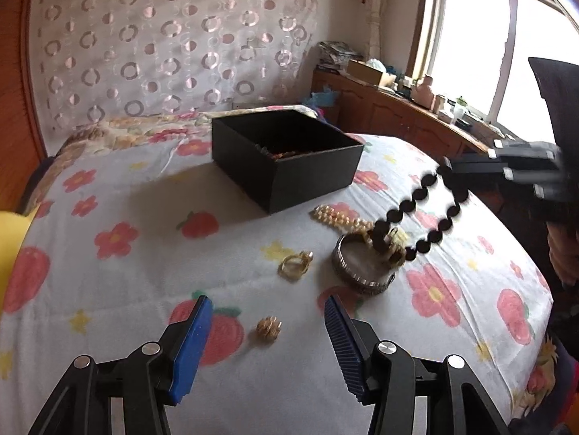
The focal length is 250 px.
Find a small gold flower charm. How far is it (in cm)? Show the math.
Location: (269, 327)
Edge pixels: (261, 337), (277, 318)
Size in the image = sqrt((277 - 261)^2 + (337 - 318)^2) = 25 px
Physical size ≈ 1.6 cm
Depth = focal length * physical size / size in the image = 250 * 1.6 / 25 = 16.0 cm
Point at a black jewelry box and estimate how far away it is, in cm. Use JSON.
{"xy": [290, 165], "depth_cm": 20.2}
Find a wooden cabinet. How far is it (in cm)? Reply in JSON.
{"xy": [399, 117], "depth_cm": 130.9}
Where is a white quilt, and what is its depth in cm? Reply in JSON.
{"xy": [129, 278], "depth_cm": 16.5}
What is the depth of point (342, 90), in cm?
168.9
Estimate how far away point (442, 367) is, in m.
0.06
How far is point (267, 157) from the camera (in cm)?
19.7
